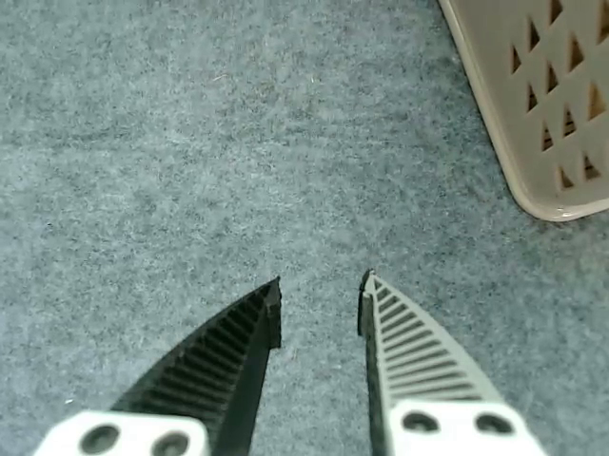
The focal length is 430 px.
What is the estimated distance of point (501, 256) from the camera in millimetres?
182

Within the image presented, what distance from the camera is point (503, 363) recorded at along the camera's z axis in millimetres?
175

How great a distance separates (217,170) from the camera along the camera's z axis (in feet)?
0.656

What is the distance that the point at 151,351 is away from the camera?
189mm

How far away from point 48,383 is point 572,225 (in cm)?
23.8

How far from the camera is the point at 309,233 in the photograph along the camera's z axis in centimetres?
19.1

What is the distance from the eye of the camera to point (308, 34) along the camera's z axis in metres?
0.208

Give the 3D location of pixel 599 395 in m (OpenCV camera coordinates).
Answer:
(0.118, 0.067, 0.170)

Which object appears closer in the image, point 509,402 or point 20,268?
point 509,402

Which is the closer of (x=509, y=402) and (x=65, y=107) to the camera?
(x=509, y=402)

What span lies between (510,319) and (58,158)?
0.217m

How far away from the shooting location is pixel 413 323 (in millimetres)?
107

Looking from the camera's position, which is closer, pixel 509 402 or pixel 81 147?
pixel 509 402

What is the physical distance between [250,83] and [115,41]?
0.074 meters

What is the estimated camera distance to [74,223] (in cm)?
20.2

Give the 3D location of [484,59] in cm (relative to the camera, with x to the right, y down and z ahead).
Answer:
(8.0, -7.3, 18.9)

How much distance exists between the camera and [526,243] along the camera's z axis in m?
0.182

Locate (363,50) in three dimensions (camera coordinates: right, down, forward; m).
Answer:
(0.029, -0.083, 0.204)

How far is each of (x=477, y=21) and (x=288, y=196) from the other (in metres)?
0.111

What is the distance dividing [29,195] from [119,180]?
0.045 meters

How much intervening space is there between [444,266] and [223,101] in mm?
127
